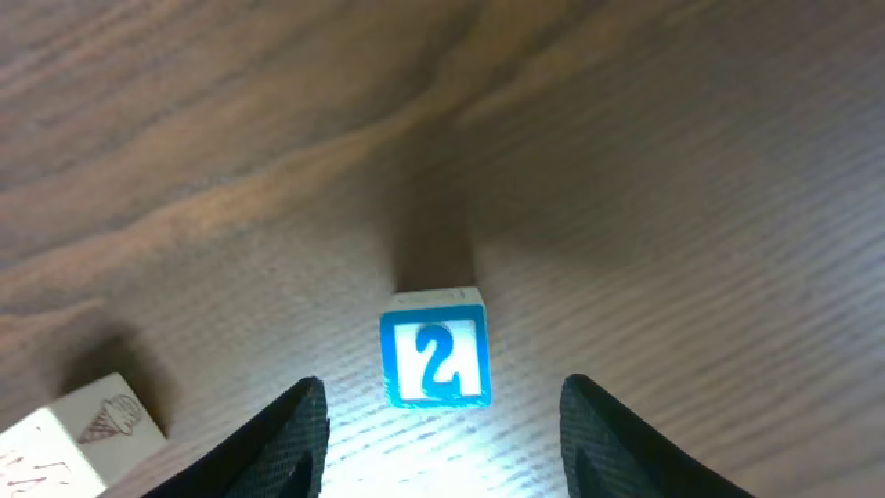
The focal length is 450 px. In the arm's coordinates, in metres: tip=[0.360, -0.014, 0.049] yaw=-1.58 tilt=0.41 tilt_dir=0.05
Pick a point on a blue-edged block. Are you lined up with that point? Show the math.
Blue-edged block: pixel (434, 336)
Where the gripper would land: (440, 371)
Gap right in the picture: about -0.002 m
Gap up in the picture: about 0.010 m
Picture right, in the arm's axes = (cos(yaw), sin(yaw)) = (cos(-1.58), sin(-1.58)) = (-0.009, -1.000)
Picture up, in the arm's axes = (-sin(yaw), cos(yaw)) = (1.000, -0.009)
Move = gap right * picture right + gap up * picture up = -0.002 * (-0.009, -1.000) + 0.010 * (1.000, -0.009) = (0.010, 0.002) m
New position = tip + move = (0.360, -0.014) + (0.010, 0.002) = (0.370, -0.012) m
Distance to move = sqrt(0.010^2 + 0.002^2) = 0.010 m
Lined up (within 0.02 m)? 0.010 < 0.02, so yes
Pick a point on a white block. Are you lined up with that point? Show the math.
White block: pixel (80, 441)
Where the gripper would land: (440, 371)
Gap right in the picture: about -0.107 m
Gap up in the picture: about -0.023 m
Picture right, in the arm's axes = (cos(yaw), sin(yaw)) = (cos(-1.58), sin(-1.58)) = (-0.009, -1.000)
Picture up, in the arm's axes = (-sin(yaw), cos(yaw)) = (1.000, -0.009)
Move = gap right * picture right + gap up * picture up = -0.107 * (-0.009, -1.000) + (-0.023) * (1.000, -0.009) = (-0.022, 0.107) m
New position = tip + move = (0.360, -0.014) + (-0.022, 0.107) = (0.338, 0.093) m
Distance to move = sqrt((-0.022)^2 + 0.107^2) = 0.109 m
Lined up (within 0.02 m)? 0.109 >= 0.02, so no
